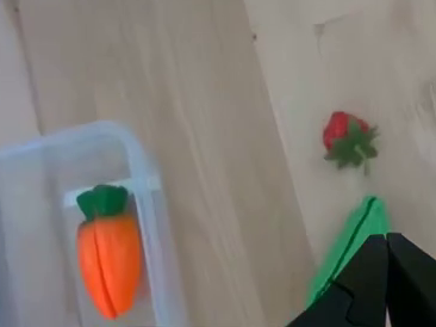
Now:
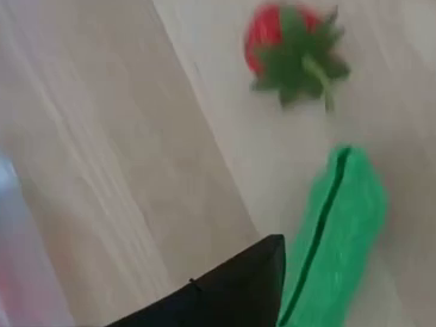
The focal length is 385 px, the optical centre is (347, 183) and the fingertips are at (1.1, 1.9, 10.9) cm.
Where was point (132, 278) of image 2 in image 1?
[226, 267]
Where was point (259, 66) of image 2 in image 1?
[330, 146]
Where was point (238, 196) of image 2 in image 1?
[301, 219]
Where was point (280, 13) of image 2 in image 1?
[348, 120]
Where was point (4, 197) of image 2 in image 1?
[155, 196]
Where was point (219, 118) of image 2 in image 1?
[297, 170]
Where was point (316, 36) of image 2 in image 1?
[365, 136]
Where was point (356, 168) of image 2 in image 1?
[377, 209]
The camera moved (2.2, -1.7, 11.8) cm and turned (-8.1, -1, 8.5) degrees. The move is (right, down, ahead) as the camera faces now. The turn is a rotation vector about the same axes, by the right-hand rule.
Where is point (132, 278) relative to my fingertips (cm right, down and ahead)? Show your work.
Same point in image 1: (226, 267)
Lens distortion: small
Corrected for the turn = (226, 267) rotated by (8.1, 1, -8.5) degrees = (245, 227)
Disparity in x = 245 − 132 = 113 px
Pixels from centre = 245 − 347 = -102 px
Depth = (focal length × move right − pixels from centre × move ahead) ÷ disparity = (385 × 2.2 − (-102) × 11.8) ÷ 113 = (847 − (-1203.6)) ÷ 113 = 2050.6 ÷ 113 = 18.1 cm
Right of the camera = (x − centre x) × depth ÷ focal length = (132 − 347) × 18.1 ÷ 385 = -10.1 cm
Down from the camera = (y − centre y) × depth ÷ focal length = (278 − 183) × 18.1 ÷ 385 = 4.5 cm
Offset = (right, down, depth) − fingertips = (-10.1, 4.5, 18.1) − (1.1, 1.9, 10.9) = (-11.2, 2.6, 7.2) cm
Between the fingers? no
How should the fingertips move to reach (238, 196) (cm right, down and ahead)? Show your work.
Same point in image 1: (301, 219)
Lens distortion: small
Corrected for the turn = (301, 219) rotated by (8.1, 1, -8.5) degrees = (310, 171)
Disparity in x = 310 − 238 = 72 px
Pixels from centre = 310 − 347 = -37 px
Depth = (focal length × move right − pixels from centre × move ahead) ÷ disparity = (385 × 2.2 − (-37) × 11.8) ÷ 72 = (847 − (-436.6)) ÷ 72 = 1283.6 ÷ 72 = 17.8 cm
Right of the camera = (x − centre x) × depth ÷ focal length = (238 − 347) × 17.8 ÷ 385 = -5.0 cm
Down from the camera = (y − centre y) × depth ÷ focal length = (196 − 183) × 17.8 ÷ 385 = 0.6 cm
Offset = (right, down, depth) − fingertips = (-5.0, 0.6, 17.8) − (1.1, 1.9, 10.9) = (-6.1, -1.3, 6.9) cm
Between the fingers? no
